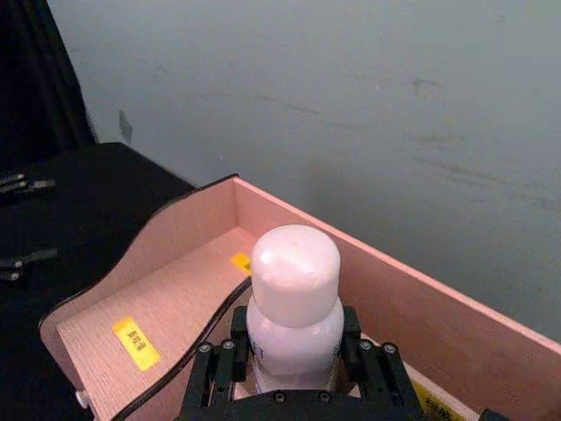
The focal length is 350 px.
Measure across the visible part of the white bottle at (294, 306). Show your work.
Actual size ≈ 3.8 cm
Opposite edges: (247, 309), (341, 305)
Size in the image = √((341 − 247)² + (309 − 305)²) = 94 px
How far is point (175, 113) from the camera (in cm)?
54.3
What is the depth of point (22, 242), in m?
0.475
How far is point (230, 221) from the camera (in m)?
0.335
